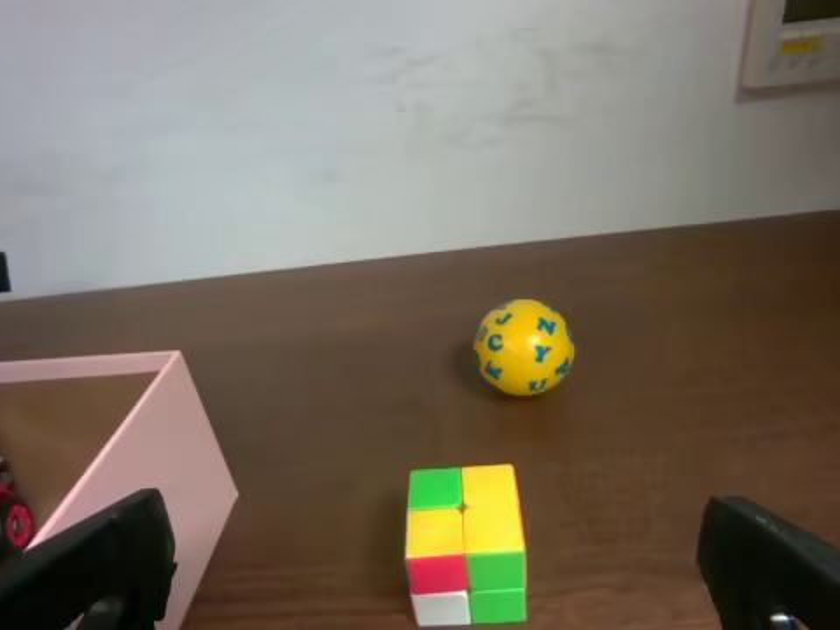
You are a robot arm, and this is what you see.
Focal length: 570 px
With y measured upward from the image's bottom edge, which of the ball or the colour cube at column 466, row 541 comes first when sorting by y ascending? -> The colour cube
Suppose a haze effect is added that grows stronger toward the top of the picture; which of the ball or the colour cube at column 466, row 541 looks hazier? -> The ball
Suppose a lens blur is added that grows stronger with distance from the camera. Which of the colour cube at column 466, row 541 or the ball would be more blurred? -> The ball
